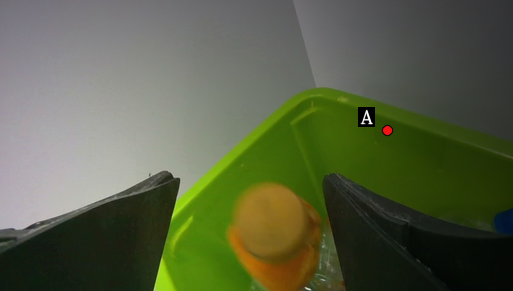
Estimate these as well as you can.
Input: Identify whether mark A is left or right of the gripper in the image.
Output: right
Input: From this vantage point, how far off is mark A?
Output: about 290 mm
